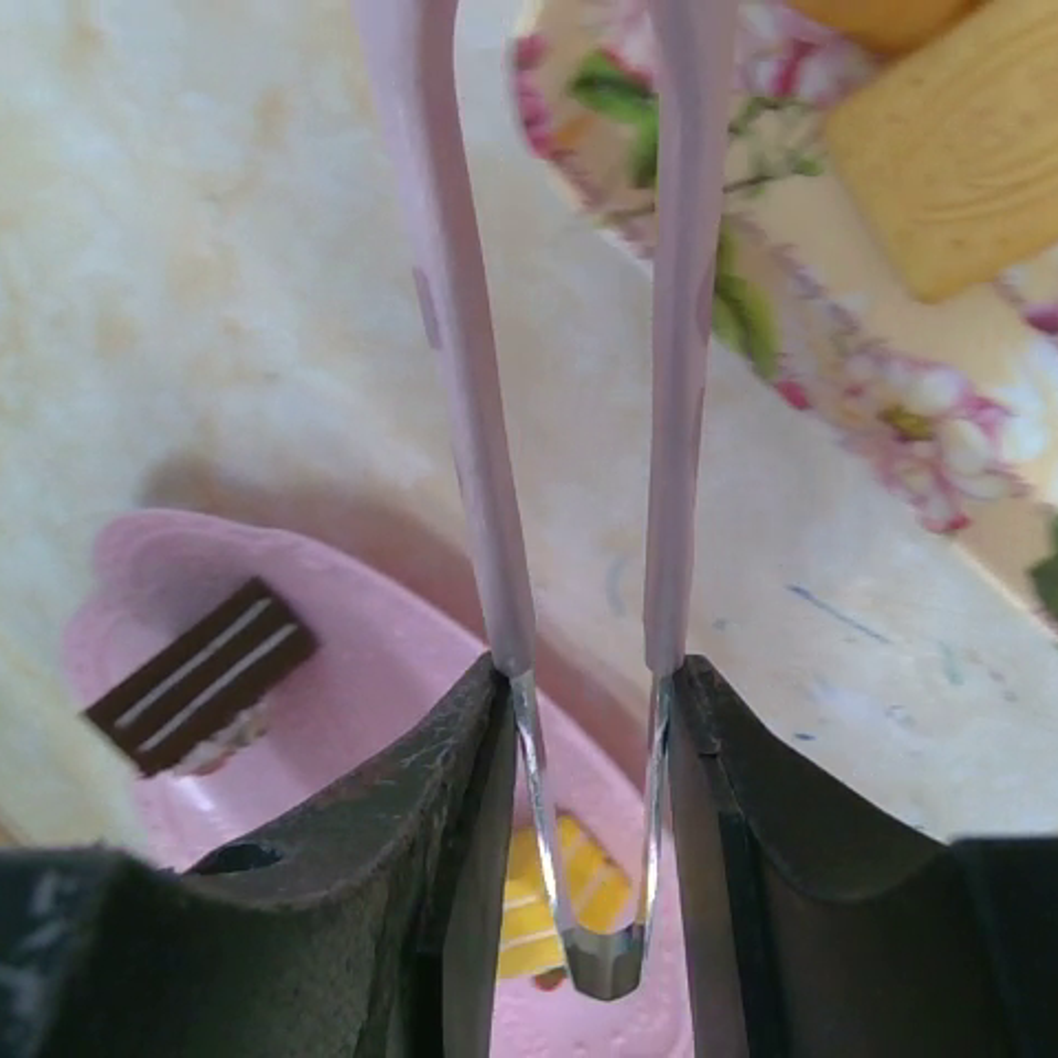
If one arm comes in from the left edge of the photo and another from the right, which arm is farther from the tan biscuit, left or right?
Left.

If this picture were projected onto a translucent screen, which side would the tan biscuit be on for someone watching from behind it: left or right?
Left.

